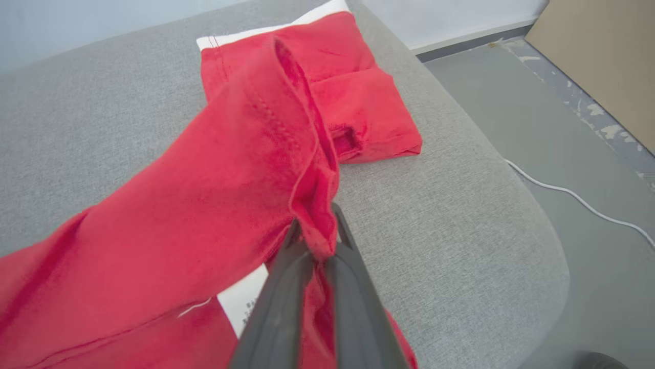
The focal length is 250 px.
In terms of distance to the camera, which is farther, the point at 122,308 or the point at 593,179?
the point at 593,179

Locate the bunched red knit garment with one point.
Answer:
[204,204]

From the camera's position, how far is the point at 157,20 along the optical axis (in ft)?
1.382

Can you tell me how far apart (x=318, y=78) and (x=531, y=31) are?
131.2 cm

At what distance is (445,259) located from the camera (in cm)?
19.2

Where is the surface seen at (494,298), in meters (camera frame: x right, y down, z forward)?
(0.121, 0.069, 0.180)

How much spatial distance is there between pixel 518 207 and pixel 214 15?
41.2cm

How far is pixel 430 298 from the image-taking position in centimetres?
17.9

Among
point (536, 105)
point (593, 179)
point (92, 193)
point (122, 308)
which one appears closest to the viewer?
point (122, 308)

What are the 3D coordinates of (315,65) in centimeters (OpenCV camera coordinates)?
(-1.1, -12.6, 22.7)

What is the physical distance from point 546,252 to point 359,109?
0.622ft

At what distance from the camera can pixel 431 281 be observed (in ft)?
0.605

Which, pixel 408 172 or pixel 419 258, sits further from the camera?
pixel 408 172

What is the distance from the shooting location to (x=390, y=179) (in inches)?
8.67

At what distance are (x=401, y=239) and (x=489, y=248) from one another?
0.230 feet

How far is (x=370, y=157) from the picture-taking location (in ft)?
0.682

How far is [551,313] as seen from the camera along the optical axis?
0.178 m

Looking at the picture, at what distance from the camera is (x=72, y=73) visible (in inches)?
10.02
